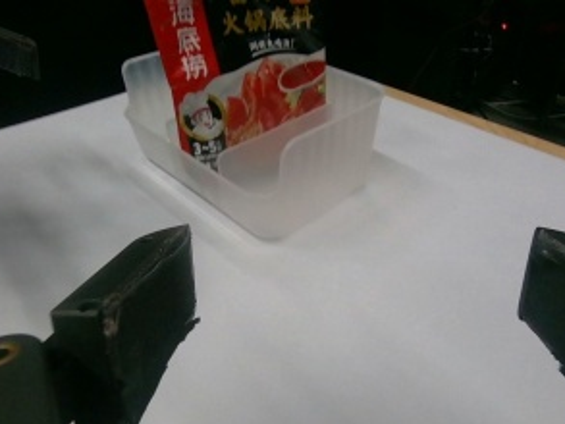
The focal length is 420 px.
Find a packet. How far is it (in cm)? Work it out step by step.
Location: (240, 47)
Edges: (170, 84), (324, 84)
Size in pixels = 324 - 170 = 154 px
Physical size ≈ 13.5 cm
Distance = focal length × physical size / size in pixels = 420 × 13.5 / 154 = 36.8 cm
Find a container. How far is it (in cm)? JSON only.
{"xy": [290, 174], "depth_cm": 29.5}
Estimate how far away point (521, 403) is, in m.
0.23
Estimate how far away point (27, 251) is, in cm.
33.6
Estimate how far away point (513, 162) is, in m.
0.42
